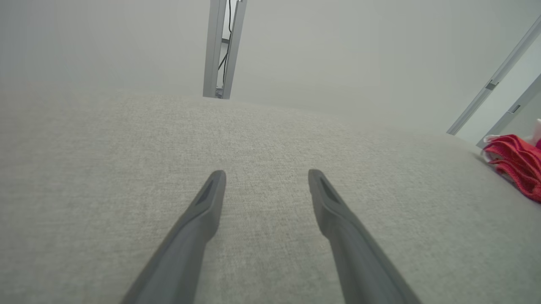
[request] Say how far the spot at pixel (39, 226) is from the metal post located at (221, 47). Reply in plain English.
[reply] I get 48.7 centimeters.
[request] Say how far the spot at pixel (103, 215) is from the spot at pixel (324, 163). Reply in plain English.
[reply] I get 15.7 centimeters.
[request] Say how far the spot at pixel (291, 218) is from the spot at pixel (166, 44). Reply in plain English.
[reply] I get 48.3 centimeters.
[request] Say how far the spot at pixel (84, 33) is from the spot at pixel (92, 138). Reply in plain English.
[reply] I get 41.9 centimeters.
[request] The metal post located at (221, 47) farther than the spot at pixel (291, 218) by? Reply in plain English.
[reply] 34.6 centimeters farther.
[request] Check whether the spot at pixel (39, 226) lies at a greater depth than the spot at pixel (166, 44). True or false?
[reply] false
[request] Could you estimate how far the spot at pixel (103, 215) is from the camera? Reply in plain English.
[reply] 9.7 centimeters.
